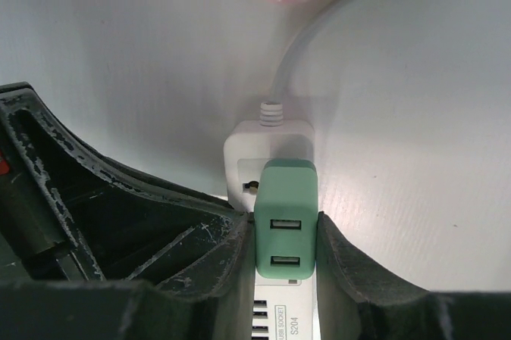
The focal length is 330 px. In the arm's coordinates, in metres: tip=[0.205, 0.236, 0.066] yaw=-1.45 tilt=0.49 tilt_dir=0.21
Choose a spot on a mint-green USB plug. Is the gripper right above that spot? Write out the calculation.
Mint-green USB plug: at (286, 208)
Where the gripper would land: (287, 218)
Gap right in the image ~ 0.001 m
Gap up in the image ~ 0.015 m
Image right, in the arm's axes = (cos(yaw), sin(yaw)) = (cos(-1.45), sin(-1.45)) = (0.121, -0.993)
Image up, in the arm's axes = (-sin(yaw), cos(yaw)) = (0.993, 0.121)
Move = gap right * image right + gap up * image up = 0.001 * (0.121, -0.993) + 0.015 * (0.993, 0.121) = (0.015, 0.001) m
Target = tip + move = (0.205, 0.236) + (0.015, 0.001) = (0.220, 0.237) m
Length of the move = sqrt(0.015**2 + 0.001**2) = 0.015 m
Lined up (within 0.02 m)? 0.015 < 0.02, so yes
